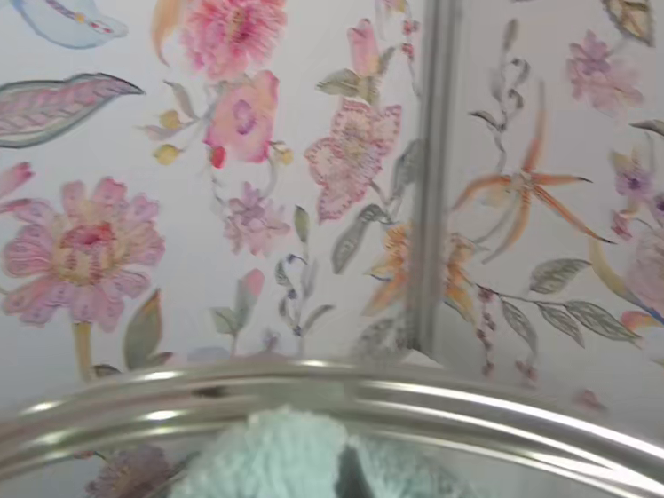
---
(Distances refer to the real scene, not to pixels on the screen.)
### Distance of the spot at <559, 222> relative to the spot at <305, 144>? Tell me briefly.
Just about 33.5cm.

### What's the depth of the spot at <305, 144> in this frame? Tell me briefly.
Its depth is about 70.0cm.

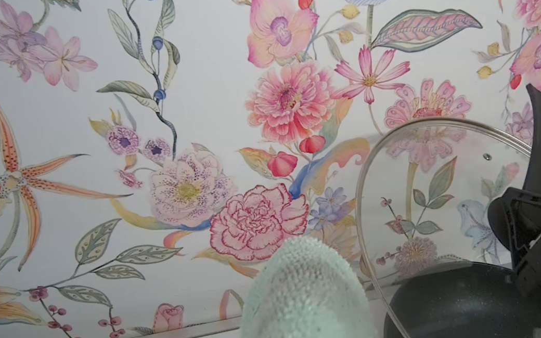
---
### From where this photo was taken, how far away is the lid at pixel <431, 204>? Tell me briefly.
58.4cm or so.

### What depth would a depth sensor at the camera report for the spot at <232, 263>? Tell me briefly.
58.6cm from the camera.

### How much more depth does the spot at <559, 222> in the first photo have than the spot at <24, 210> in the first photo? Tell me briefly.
Something like 27.0cm.

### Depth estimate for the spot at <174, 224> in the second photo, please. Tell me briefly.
Its depth is about 54.3cm.

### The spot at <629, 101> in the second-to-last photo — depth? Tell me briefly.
About 65.7cm from the camera.

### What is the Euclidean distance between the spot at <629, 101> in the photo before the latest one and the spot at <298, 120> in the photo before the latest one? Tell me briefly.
37.4cm or so.

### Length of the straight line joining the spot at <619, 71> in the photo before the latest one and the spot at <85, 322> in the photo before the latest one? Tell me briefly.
Just about 61.3cm.

